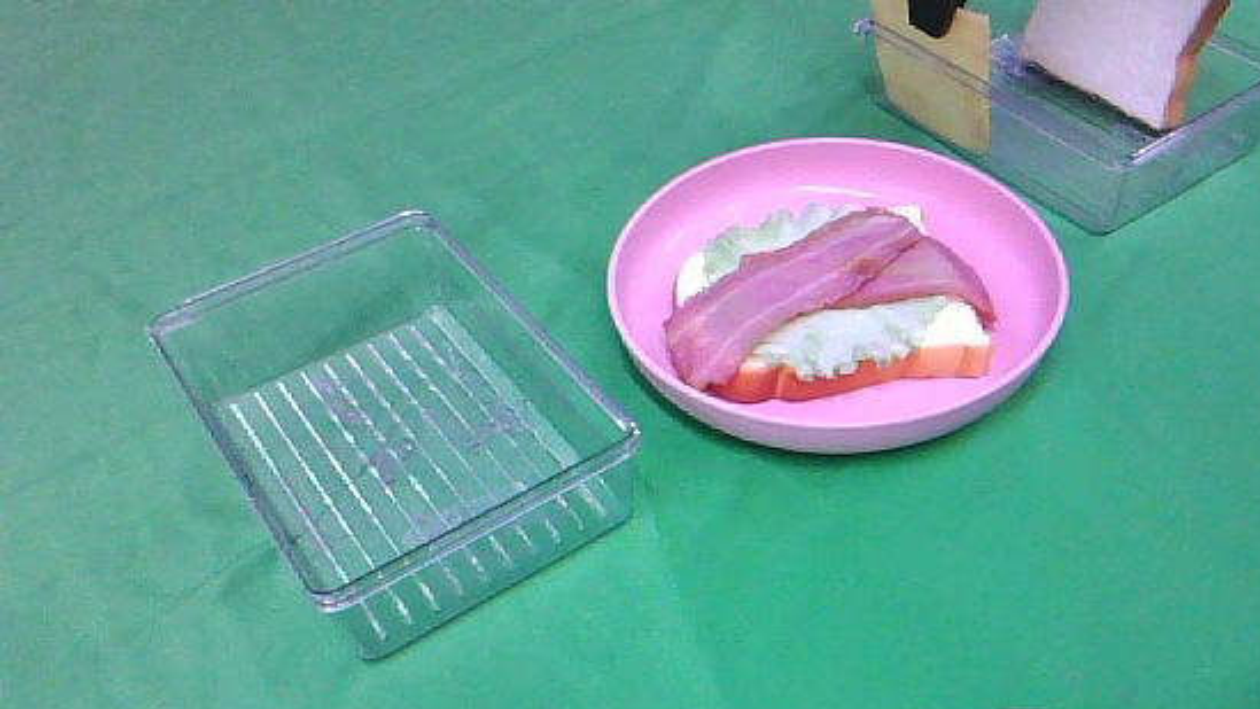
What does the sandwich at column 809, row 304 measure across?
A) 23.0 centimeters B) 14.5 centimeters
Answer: B
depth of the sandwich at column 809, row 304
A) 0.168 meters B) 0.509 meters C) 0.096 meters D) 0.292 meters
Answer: B
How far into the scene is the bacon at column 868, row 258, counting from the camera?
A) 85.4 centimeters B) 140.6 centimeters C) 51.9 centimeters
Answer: C
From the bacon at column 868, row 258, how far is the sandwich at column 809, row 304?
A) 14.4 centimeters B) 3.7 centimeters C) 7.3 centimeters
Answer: B
